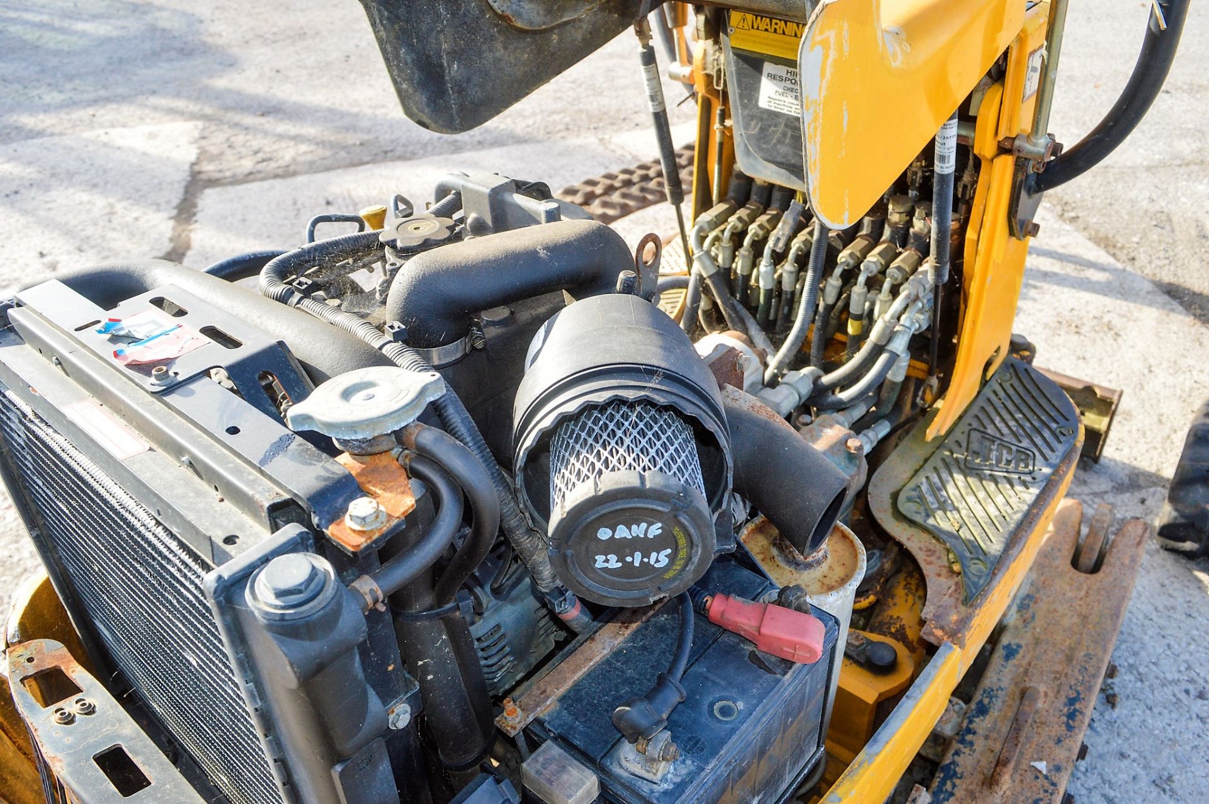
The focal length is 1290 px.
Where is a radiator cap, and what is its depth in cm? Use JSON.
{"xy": [366, 403], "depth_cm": 67.5}
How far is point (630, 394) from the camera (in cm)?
70.0
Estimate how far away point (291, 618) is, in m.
0.59
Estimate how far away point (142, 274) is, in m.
0.89
